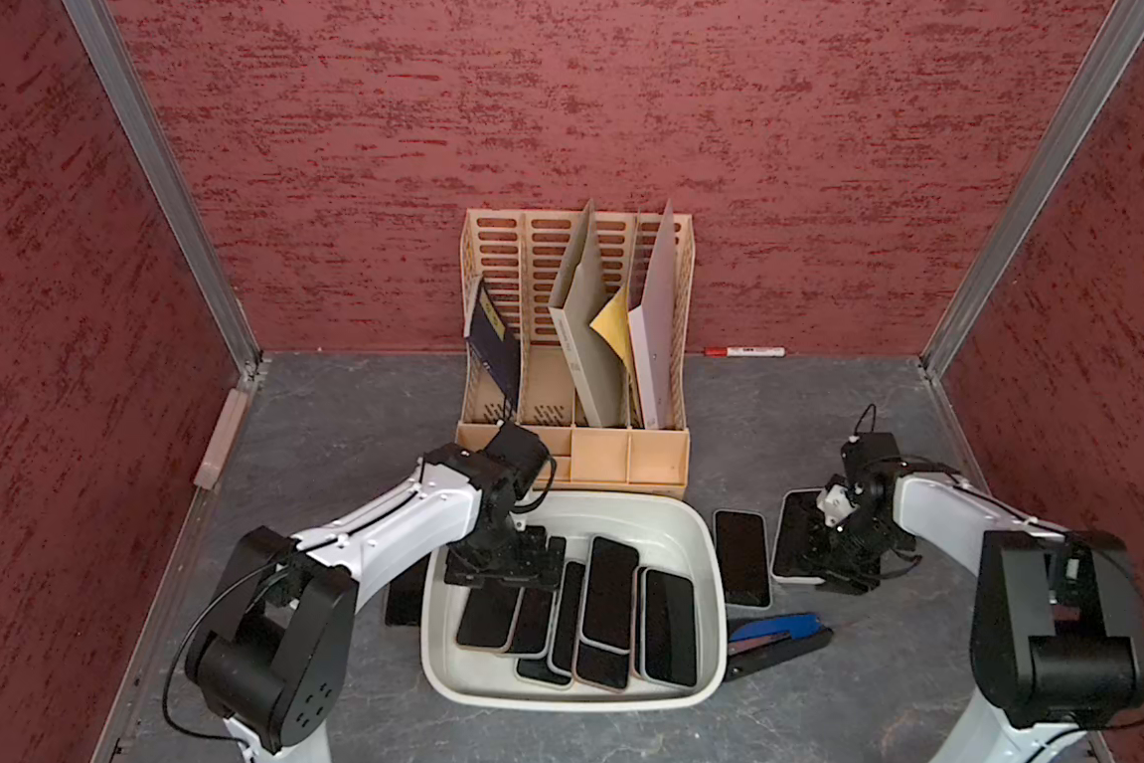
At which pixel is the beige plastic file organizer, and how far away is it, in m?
(579, 452), 1.043 m
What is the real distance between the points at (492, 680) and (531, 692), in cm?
5.2
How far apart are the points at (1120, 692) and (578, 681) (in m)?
0.531
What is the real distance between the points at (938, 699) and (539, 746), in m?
0.490
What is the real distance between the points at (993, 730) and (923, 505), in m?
0.199
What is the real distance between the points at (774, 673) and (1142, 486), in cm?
47.8
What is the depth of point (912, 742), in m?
0.846
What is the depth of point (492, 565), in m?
0.794
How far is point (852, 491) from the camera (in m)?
0.842
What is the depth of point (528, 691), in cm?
88.5
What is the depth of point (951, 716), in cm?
86.6
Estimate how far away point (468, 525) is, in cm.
65.0
